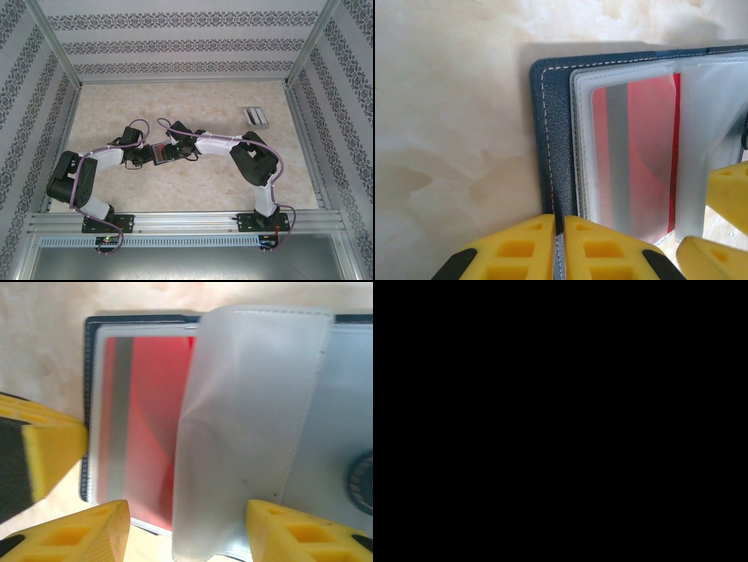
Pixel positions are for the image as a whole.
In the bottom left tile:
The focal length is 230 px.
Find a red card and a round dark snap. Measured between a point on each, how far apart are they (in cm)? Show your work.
Red card: pixel (146, 410), depth ~ 10.9 cm
Round dark snap: pixel (363, 483), depth ~ 7.7 cm
Gap in the image plane ~ 8.4 cm
Depth gap = 10.9 - 7.7 = 3.2 cm
Distance = sqrt(gap in the image plane**2 + depth gap**2) = sqrt(8.4**2 + 3.2**2) = 9.0 cm
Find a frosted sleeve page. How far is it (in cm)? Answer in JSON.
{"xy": [250, 416], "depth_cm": 8.7}
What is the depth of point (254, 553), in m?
0.083
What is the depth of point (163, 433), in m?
0.107
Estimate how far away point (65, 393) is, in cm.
14.0
